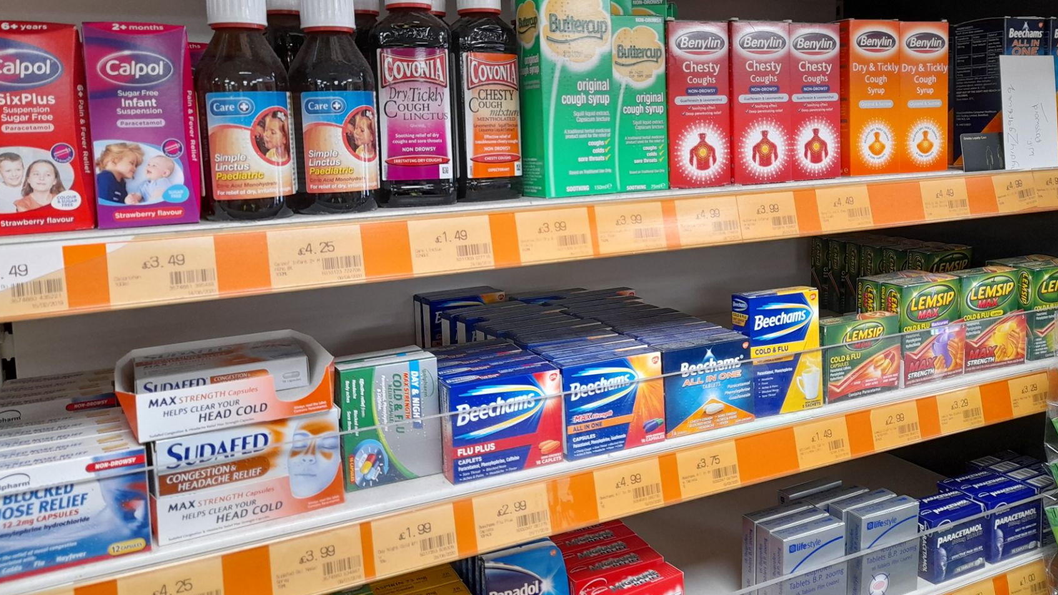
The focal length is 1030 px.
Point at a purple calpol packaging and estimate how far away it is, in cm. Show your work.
Location: (142, 123)
Edges: (132, 23), (154, 225)
Size in the image = √((154 − 132)² + (225 − 23)²) = 203 px
True size ≈ 11.8 cm
Depth = focal length × true size / size in the image = 1030 × 11.8 / 203 = 59.9 cm
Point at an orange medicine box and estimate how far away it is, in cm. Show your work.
Location: (870, 95)
Edges: (870, 174), (871, 19)
Size in the image = √((871 − 870)² + (174 − 19)²) = 155 px
True size ≈ 12.9 cm
Depth = focal length × true size / size in the image = 1030 × 12.9 / 155 = 85.7 cm
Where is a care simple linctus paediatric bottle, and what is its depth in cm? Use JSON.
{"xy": [244, 108], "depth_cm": 62.1}
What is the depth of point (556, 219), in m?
0.70
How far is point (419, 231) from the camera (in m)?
0.65
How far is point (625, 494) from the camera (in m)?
0.72
